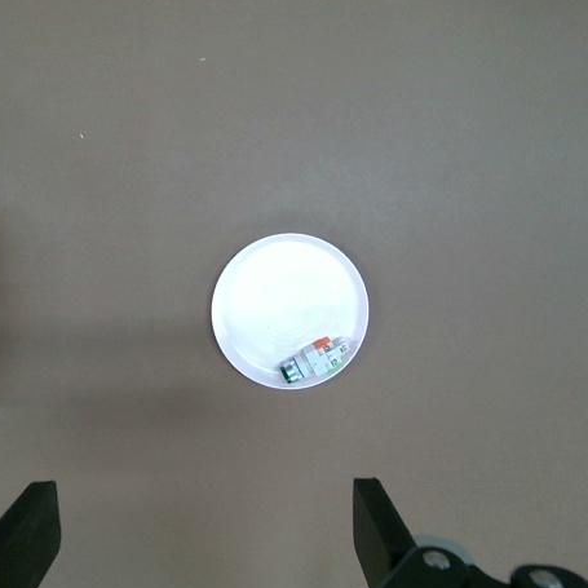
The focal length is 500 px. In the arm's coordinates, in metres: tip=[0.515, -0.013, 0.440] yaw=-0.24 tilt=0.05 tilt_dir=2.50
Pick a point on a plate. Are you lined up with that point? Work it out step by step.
Plate: pixel (290, 291)
Where the gripper would land: (245, 321)
Gap right in the image ≈ 0.054 m
Gap up in the image ≈ 0.036 m
Image right, in the arm's axes = (cos(yaw), sin(yaw)) = (cos(-0.24), sin(-0.24)) = (0.971, -0.238)
Image up, in the arm's axes = (-sin(yaw), cos(yaw)) = (0.238, 0.971)
Move = gap right · image right + gap up · image up = 0.054 · (0.971, -0.238) + 0.036 · (0.238, 0.971) = (0.061, 0.022) m
New position = tip + move = (0.515, -0.013) + (0.061, 0.022) = (0.576, 0.009) m
Length of the move = √(0.061² + 0.022²) = 0.065 m
Lined up (within 0.02 m)? 0.065 ≥ 0.02, so no
